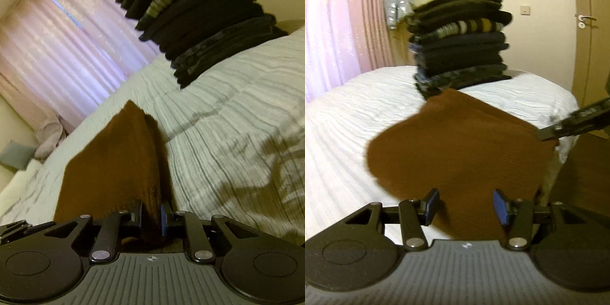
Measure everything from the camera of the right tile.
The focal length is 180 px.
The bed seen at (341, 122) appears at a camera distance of five hundred twenty-eight millimetres.
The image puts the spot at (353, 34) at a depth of one thousand three hundred seventy millimetres.
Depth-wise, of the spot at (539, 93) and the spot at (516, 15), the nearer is the spot at (539, 93).
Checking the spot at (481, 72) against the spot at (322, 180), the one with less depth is the spot at (322, 180).
